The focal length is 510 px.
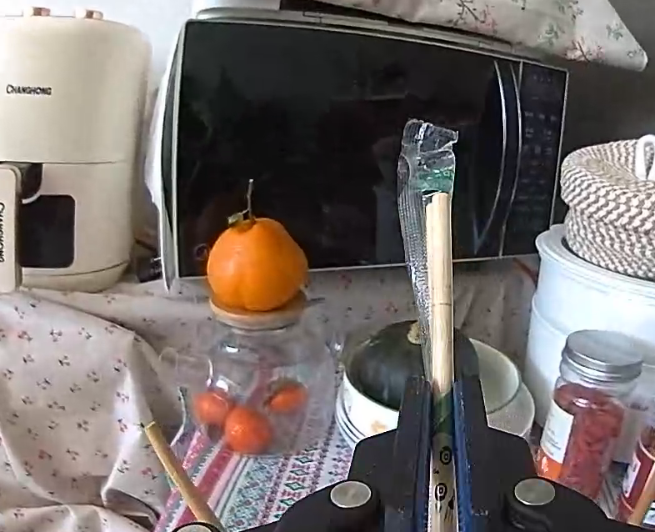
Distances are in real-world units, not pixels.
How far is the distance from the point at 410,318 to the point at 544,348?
0.714 feet

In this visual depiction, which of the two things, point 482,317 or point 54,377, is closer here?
point 54,377

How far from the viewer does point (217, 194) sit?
1.585 feet

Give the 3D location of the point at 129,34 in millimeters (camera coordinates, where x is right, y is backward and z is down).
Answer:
(-232, -498, -248)

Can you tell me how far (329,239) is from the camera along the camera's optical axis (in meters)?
0.537

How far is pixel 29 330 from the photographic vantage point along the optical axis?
46.6 centimetres

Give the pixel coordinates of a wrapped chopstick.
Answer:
(438, 283)

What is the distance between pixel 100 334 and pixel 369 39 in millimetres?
399

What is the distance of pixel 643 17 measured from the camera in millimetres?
602

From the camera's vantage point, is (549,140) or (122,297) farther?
(549,140)

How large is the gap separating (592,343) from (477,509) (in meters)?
0.303

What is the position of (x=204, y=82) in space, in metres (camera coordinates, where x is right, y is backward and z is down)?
(-0.120, -0.446, -0.166)

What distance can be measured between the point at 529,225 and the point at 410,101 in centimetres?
22.4

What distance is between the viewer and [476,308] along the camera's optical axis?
66.3 centimetres

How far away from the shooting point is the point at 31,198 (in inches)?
18.34

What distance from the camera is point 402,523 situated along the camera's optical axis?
0.230 ft

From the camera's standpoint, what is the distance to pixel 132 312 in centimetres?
51.6

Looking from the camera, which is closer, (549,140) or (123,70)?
(123,70)
